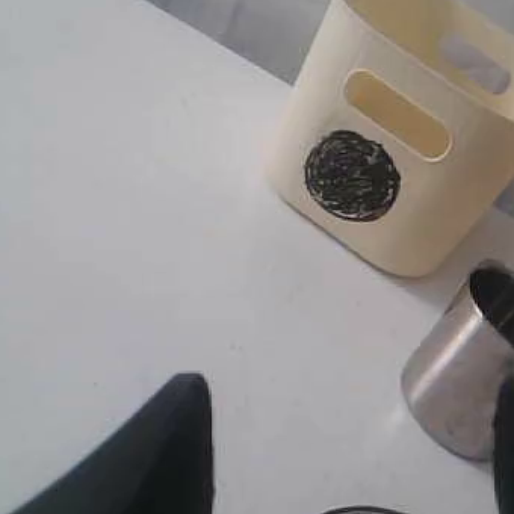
Q: how far are the fingertips from the circle bin at pixel (424, 106) (cm)?
35.7

